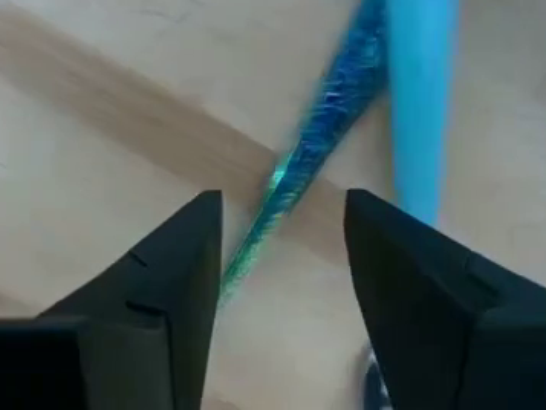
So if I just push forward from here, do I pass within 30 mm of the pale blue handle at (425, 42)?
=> no
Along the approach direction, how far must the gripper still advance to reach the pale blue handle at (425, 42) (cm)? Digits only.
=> 1.9
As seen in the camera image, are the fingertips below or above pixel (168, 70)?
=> below
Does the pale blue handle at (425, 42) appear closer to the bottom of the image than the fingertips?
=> no
